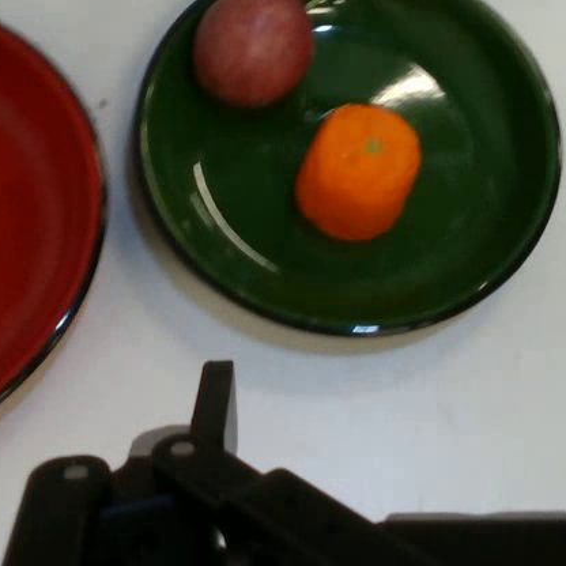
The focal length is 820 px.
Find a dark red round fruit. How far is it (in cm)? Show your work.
Pixel: (255, 36)
Edges: (195, 45), (313, 45)
Size in the image = 313 - 195 = 118 px
Physical size ~ 6.3 cm
Depth = focal length * physical size / size in the image = 820 * 6.3 / 118 = 43.8 cm
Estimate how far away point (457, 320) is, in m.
0.43
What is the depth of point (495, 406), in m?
0.41
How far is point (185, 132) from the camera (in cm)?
45.4
